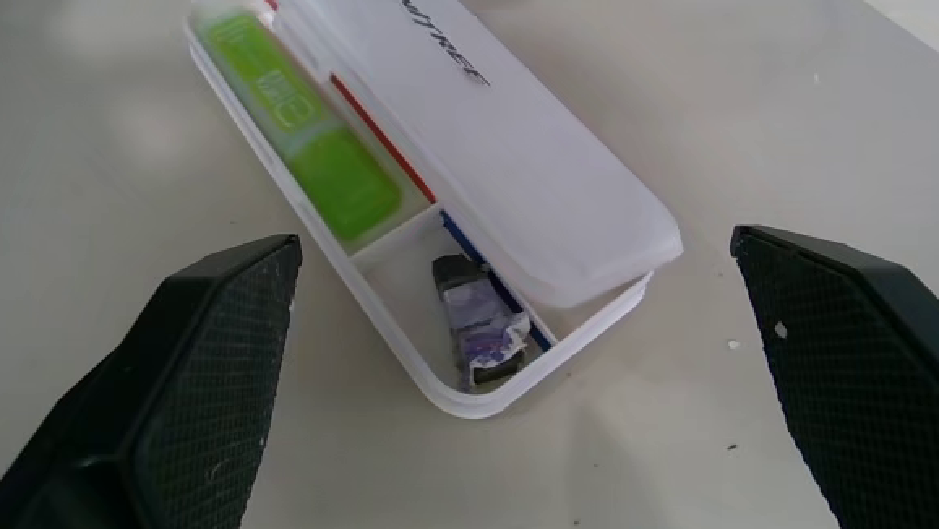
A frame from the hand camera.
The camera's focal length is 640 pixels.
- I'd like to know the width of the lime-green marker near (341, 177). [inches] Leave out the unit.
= 1.0
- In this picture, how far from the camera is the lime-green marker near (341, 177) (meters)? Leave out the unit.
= 0.226
